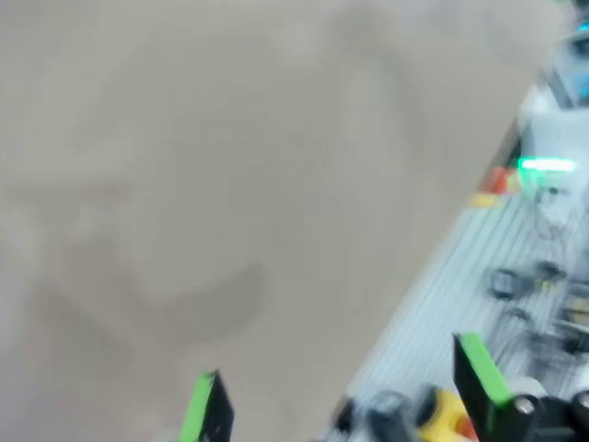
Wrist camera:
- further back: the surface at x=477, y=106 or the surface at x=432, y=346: the surface at x=432, y=346
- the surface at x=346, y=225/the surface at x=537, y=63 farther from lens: the surface at x=537, y=63
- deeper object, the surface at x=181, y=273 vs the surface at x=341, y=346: the surface at x=341, y=346
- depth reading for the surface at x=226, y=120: 29.2 cm
